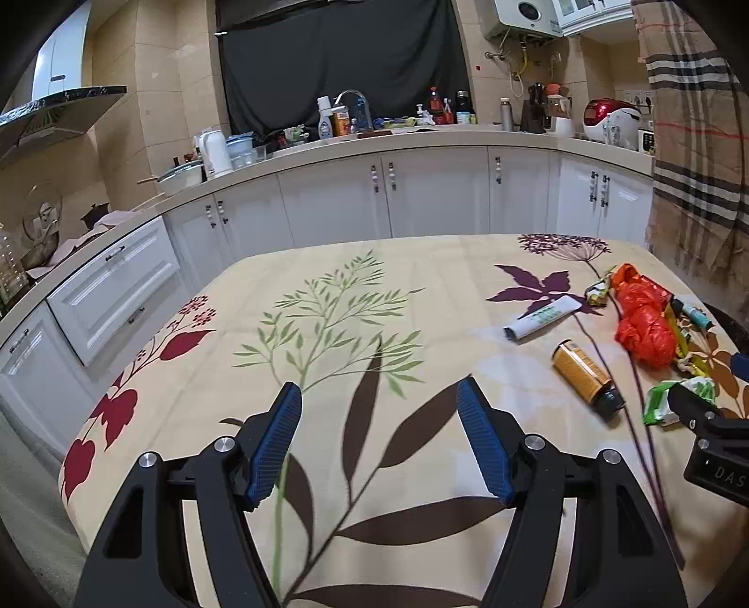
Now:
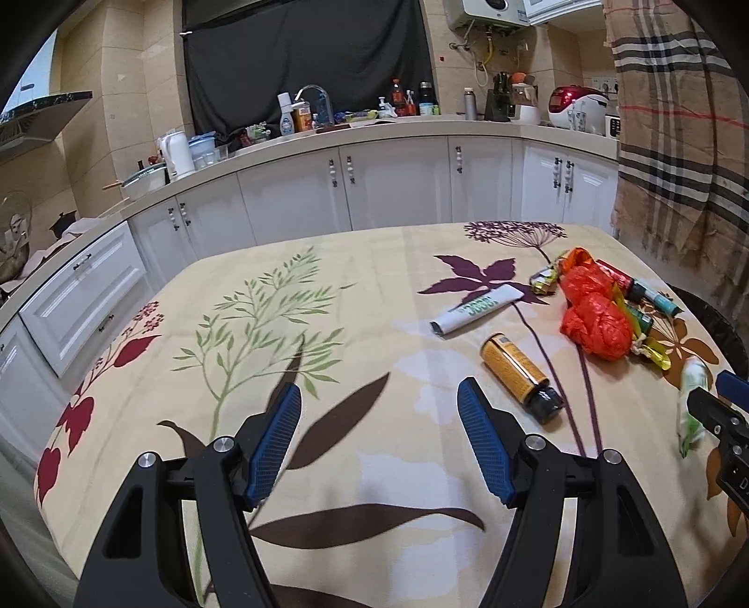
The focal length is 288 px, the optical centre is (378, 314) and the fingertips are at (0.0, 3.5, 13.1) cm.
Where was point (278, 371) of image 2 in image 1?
[358, 371]
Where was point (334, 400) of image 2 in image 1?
[421, 399]
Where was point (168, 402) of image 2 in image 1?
[231, 400]
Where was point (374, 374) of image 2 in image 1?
[457, 375]
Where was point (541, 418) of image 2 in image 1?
[606, 416]
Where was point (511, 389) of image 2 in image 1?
[580, 390]
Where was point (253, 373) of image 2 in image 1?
[331, 372]
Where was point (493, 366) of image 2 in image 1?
[563, 369]
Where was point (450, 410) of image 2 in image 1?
[529, 410]
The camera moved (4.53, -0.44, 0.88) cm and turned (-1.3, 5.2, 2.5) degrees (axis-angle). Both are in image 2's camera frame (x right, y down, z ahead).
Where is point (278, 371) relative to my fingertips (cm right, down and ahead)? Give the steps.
In image 1: (358, 371)
Lens distortion: too large to triangulate
Depth by eye ≈ 21.8 cm
Right of the camera ≈ -8.1 cm
Down from the camera ≈ 4.6 cm
From the fingertips = (right, down, depth) − fingertips = (-8.1, 4.6, 21.8) − (0.0, 3.5, 13.1) = (-8.1, 1.1, 8.7) cm
Would the fingertips close on that exact spot? no
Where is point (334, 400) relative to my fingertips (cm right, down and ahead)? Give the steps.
In image 1: (421, 399)
Lens distortion: small
With the camera's turn undone = (421, 399) rotated by (1.3, -5.2, -2.5) degrees = (398, 390)
Disparity in x = 398 − 334 = 64 px
Pixels from centre = 398 − 378 = 20 px
Depth = (focal length × move right − pixels from centre × move ahead) ÷ disparity = (288 × 4.53 − 20 × 0.88) ÷ 64 = (1304.64 − 17.6) ÷ 64 = 1287.04 ÷ 64 = 20.1 cm
Right of the camera ≈ -3.2 cm
Down from the camera ≈ 6.3 cm
From the fingertips = (right, down, depth) − fingertips = (-3.2, 6.3, 20.1) − (0.0, 3.5, 13.1) = (-3.2, 2.8, 7.0) cm
Would the fingertips close on that exact spot? no
